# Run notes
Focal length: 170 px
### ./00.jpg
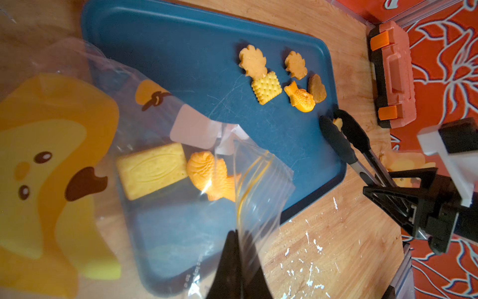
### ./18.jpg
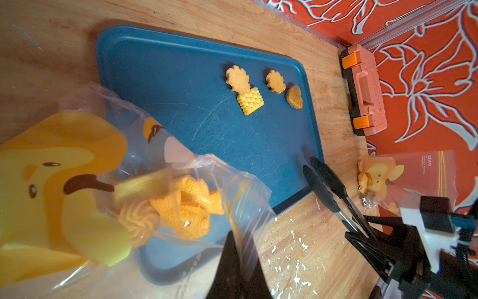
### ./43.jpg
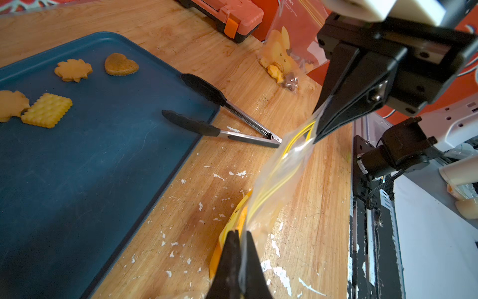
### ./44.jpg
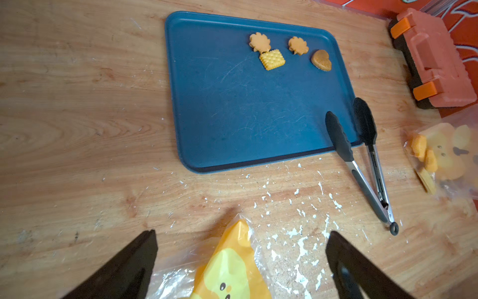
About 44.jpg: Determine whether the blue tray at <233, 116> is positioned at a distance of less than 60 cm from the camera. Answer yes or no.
yes
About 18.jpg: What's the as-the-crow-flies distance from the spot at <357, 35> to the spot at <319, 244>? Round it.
Just about 66 cm.
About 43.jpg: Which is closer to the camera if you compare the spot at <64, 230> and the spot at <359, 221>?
That's the spot at <64, 230>.
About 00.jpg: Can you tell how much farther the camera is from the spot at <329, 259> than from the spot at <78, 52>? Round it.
It's 19 cm deeper.
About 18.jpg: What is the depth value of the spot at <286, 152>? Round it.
Estimated at 33 cm.
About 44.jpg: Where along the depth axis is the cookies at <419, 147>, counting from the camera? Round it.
Around 38 cm.
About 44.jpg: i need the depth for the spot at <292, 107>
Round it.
Roughly 33 cm from the viewpoint.
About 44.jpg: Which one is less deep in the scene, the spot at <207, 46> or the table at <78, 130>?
That would be the table at <78, 130>.
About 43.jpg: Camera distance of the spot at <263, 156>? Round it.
About 34 cm.
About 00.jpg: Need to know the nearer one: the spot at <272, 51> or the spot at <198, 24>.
The spot at <198, 24> is closer.
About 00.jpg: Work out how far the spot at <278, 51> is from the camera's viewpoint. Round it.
About 27 cm from the camera.
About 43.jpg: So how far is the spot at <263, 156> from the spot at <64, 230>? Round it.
Roughly 29 cm in a straight line.
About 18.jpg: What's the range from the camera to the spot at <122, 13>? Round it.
Maybe 19 cm.
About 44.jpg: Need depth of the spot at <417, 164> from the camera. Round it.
I'd say 39 cm.
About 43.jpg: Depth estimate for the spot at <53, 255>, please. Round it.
About 17 cm from the camera.
